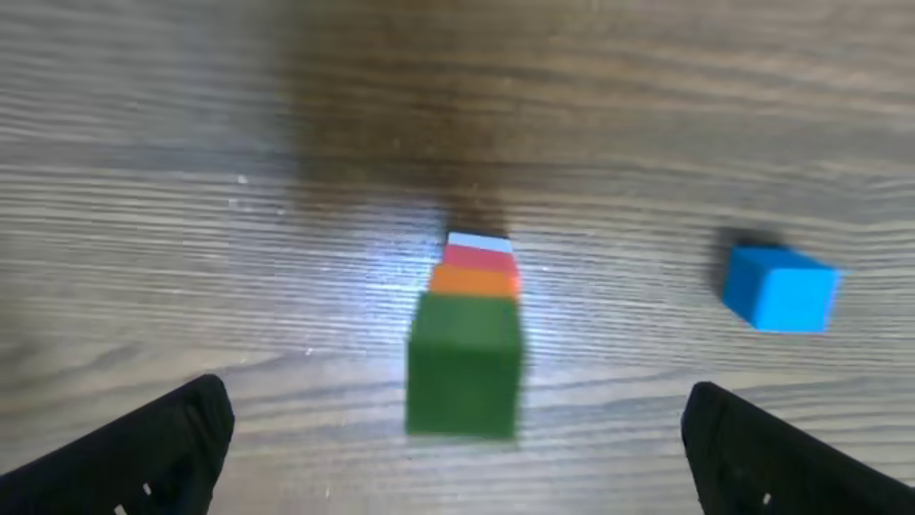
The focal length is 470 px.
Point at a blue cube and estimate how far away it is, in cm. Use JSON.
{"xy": [779, 288], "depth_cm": 17.4}
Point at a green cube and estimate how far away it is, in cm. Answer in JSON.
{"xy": [461, 364], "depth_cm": 10.5}
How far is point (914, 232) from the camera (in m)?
0.193
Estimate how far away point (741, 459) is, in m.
0.079
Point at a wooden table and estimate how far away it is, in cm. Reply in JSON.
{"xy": [173, 172], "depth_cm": 19.2}
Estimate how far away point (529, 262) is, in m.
0.201
